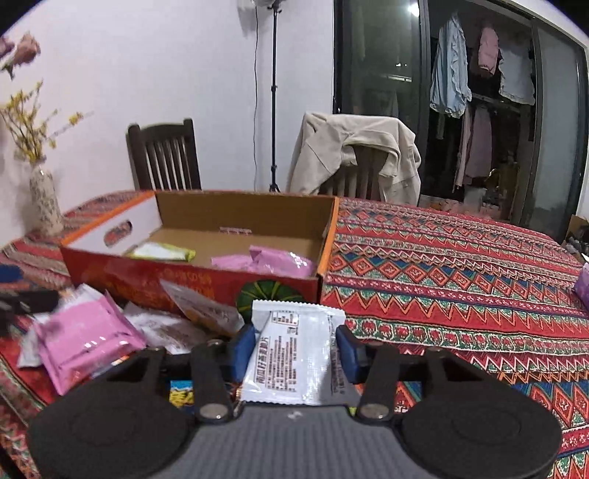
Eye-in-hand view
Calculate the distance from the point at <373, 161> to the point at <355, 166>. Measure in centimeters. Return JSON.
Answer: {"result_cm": 8.1}
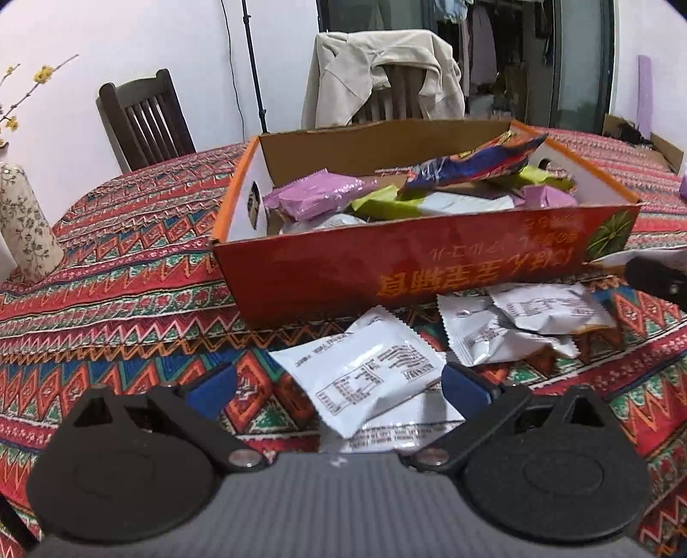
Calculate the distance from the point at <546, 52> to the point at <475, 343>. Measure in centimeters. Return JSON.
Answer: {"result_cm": 385.6}
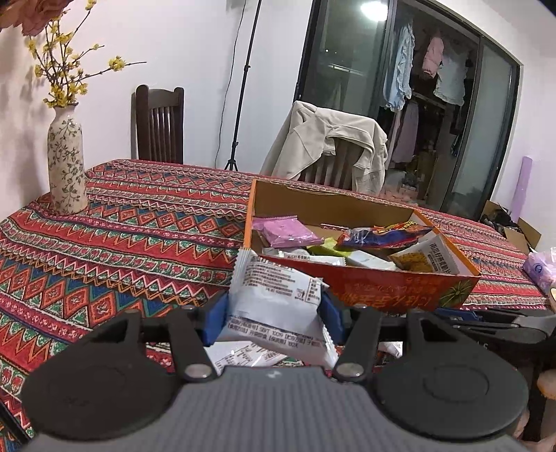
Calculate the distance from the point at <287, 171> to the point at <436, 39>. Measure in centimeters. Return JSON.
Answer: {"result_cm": 248.5}
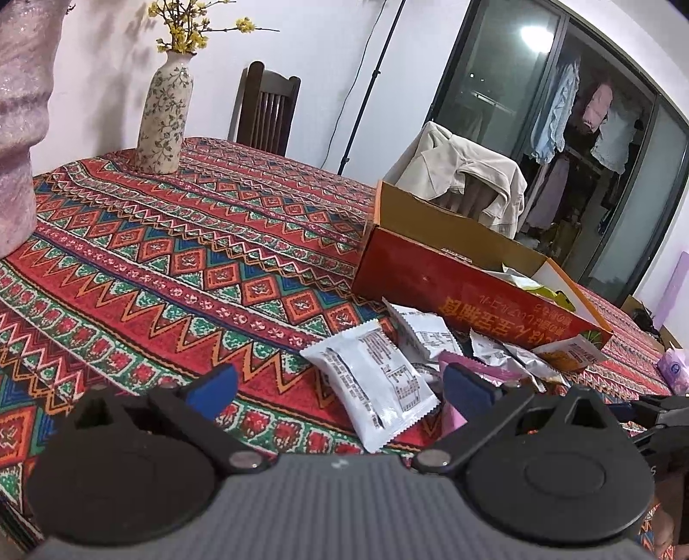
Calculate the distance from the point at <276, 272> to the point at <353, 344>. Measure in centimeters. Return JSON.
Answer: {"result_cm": 12.3}
